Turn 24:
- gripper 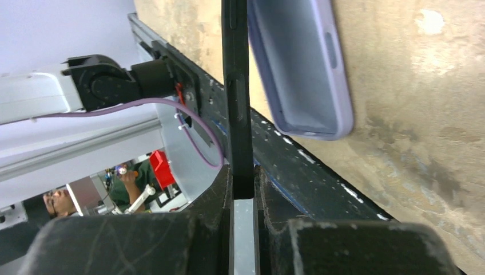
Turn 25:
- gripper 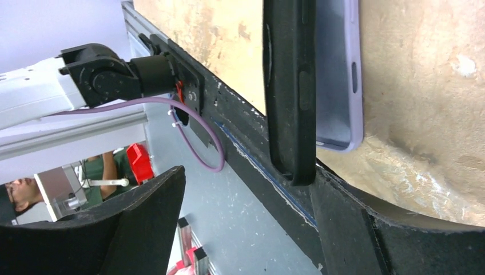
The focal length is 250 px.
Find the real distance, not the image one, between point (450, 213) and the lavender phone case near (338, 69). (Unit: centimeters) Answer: 10.9 centimetres
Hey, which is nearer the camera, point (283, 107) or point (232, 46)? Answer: Point (283, 107)
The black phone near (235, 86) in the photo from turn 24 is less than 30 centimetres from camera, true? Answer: Yes
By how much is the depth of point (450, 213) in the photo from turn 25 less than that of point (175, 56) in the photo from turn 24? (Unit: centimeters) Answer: 25.5 centimetres
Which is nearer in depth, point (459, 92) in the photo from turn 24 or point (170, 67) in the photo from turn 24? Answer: Point (459, 92) in the photo from turn 24
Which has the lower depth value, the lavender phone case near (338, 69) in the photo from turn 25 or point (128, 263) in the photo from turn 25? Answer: Point (128, 263) in the photo from turn 25
